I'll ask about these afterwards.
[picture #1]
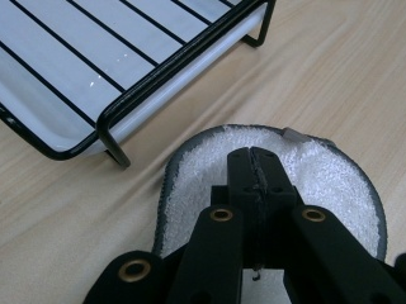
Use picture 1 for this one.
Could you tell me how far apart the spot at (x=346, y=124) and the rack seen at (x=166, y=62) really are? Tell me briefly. 10.4 centimetres or so.
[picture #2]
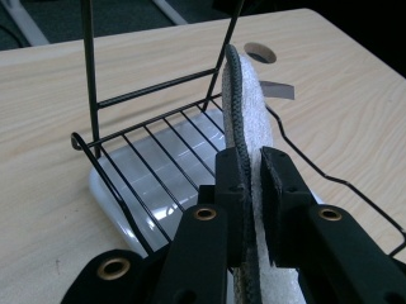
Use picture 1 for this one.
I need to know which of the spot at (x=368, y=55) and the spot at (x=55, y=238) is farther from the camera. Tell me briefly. Probably the spot at (x=368, y=55).
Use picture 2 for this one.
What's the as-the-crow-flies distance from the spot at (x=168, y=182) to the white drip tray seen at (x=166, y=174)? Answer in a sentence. They're about 0.8 centimetres apart.
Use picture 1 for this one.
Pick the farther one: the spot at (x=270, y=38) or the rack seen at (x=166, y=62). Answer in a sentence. It's the spot at (x=270, y=38).
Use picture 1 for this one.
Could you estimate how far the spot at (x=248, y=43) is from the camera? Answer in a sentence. It's about 17.1 centimetres away.
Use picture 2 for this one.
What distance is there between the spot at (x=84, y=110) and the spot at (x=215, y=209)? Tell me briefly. About 21.2 centimetres apart.
